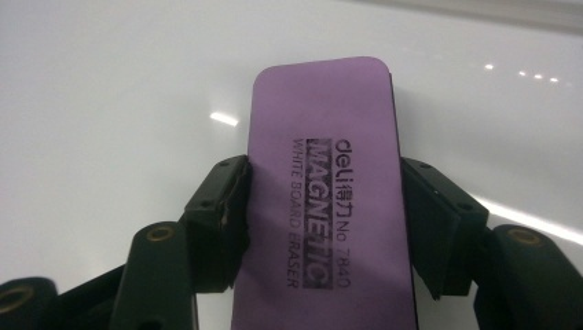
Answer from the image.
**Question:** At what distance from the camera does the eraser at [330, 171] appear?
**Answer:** 8 cm.

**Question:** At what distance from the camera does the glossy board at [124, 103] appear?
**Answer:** 16 cm.

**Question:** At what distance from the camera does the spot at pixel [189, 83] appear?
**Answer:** 15 cm.

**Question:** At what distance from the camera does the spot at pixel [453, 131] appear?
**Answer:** 12 cm.

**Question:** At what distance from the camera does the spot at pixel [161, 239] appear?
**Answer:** 6 cm.

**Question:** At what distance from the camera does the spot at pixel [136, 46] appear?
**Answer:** 17 cm.

